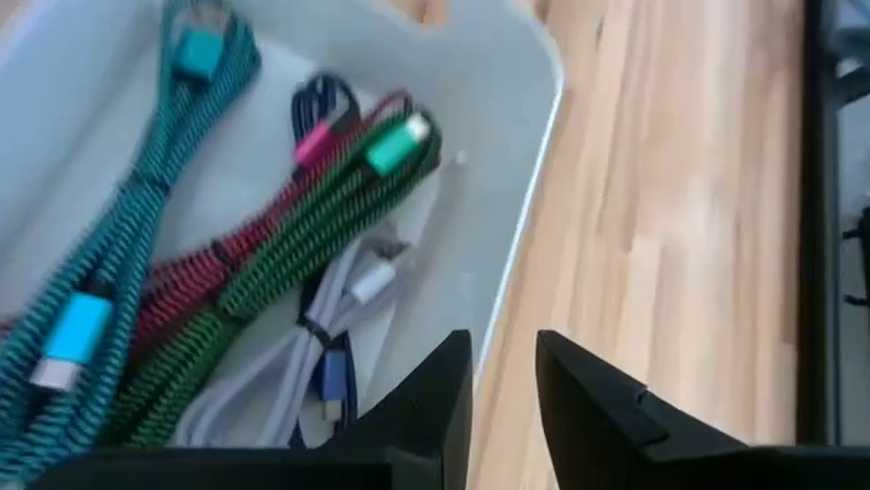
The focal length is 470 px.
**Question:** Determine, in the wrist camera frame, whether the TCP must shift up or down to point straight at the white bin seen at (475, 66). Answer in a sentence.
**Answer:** In the camera picture, the jaws need to travel toward the white bin by going up.

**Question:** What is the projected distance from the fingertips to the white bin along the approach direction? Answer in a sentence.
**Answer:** To be level with the white bin, the gripper must still advance 9.6 centimeters.

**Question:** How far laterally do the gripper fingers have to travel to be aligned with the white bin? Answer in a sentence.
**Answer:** The sideways correction needed to align the end effector with the white bin is 0.7 centimeters to the left.

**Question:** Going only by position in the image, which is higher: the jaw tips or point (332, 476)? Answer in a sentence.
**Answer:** The jaw tips are higher in the image.

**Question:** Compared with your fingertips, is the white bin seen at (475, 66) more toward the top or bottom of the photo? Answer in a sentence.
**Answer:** The white bin seen at (475, 66) is closer to the top edge than the fingertips.

